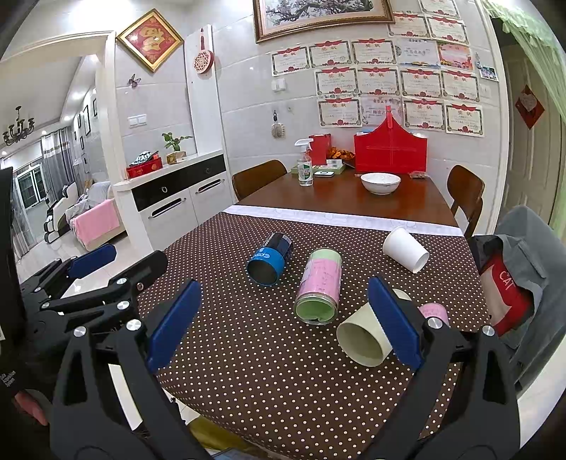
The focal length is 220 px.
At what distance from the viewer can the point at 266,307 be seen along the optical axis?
0.374 meters

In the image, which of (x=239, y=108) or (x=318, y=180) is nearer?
(x=318, y=180)

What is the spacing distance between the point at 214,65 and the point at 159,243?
149.6 cm

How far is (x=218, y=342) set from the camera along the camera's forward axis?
305 mm

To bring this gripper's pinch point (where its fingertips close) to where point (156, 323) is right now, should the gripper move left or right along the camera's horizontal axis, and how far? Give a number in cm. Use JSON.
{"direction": "left", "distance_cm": 5.3}

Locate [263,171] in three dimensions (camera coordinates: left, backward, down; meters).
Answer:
(0.117, -1.220, -0.269)

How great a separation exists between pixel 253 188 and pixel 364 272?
0.822 m

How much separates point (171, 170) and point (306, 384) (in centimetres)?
145.3

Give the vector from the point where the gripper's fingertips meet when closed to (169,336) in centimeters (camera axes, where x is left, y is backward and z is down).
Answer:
(4.9, 5.6, 1.3)

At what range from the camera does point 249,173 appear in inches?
44.92

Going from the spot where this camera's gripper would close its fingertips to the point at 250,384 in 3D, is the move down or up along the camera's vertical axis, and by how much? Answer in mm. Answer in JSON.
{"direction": "down", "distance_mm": 192}

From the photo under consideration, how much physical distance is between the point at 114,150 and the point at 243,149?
103.8 centimetres

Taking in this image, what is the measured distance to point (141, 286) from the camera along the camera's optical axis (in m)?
0.114

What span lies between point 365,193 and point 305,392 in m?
0.770

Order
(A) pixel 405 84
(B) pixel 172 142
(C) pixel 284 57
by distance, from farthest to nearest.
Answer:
(B) pixel 172 142
(C) pixel 284 57
(A) pixel 405 84

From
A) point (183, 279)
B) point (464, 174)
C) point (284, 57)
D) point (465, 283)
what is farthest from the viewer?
point (284, 57)

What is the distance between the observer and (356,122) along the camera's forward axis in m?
1.230

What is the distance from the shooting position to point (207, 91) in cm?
156.3

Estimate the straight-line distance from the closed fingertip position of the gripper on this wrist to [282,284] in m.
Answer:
0.314

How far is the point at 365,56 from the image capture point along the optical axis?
1002mm

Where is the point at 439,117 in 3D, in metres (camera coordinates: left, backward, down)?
(-0.935, -0.964, -0.613)

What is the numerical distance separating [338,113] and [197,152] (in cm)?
133.1

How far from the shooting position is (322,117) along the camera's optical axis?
131.4cm

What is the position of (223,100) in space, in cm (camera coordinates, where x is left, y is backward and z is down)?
(50.4, -157.0, -98.2)

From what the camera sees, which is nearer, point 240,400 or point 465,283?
point 240,400

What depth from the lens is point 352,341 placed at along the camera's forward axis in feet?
0.891

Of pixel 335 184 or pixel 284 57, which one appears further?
pixel 284 57
